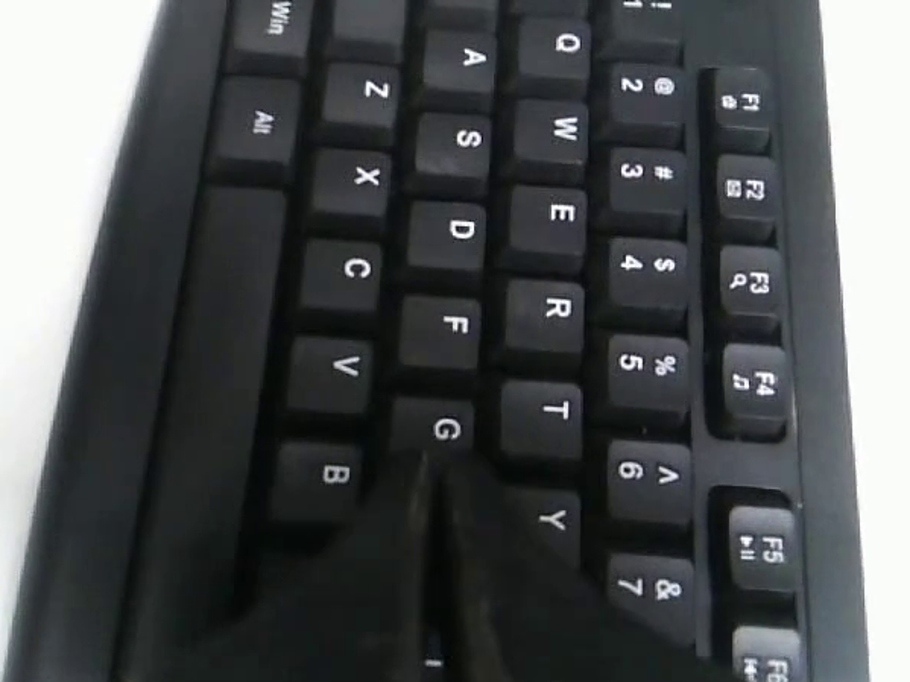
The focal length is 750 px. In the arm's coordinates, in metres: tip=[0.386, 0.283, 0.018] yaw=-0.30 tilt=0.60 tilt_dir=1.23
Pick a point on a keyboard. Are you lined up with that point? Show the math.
Keyboard: at (524, 234)
Spot straight below the gripper: (434, 541)
Error right in the picture ≈ 0.016 m
Error up in the picture ≈ 0.056 m
Picture right, in the arm's axes = (cos(yaw), sin(yaw)) = (cos(-0.30), sin(-0.30)) = (0.955, -0.296)
Picture up, in the arm's axes = (-sin(yaw), cos(yaw)) = (0.296, 0.955)
Move = error right × picture right + error up × picture up = 0.016 × (0.955, -0.296) + 0.056 × (0.296, 0.955) = (0.032, 0.049) m
Goal = tip + move = (0.386, 0.283) + (0.032, 0.049) = (0.418, 0.332) m
Length of the move = √(0.032² + 0.049²) = 0.059 m
Lined up (within 0.02 m)? 0.059 ≥ 0.02, so no
